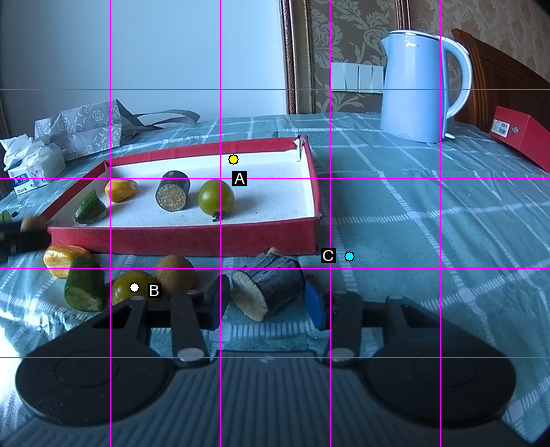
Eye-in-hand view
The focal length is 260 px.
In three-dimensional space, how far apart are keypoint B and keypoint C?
15.6 centimeters.

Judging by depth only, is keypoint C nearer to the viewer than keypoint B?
Nope.

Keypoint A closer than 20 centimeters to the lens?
Nope.

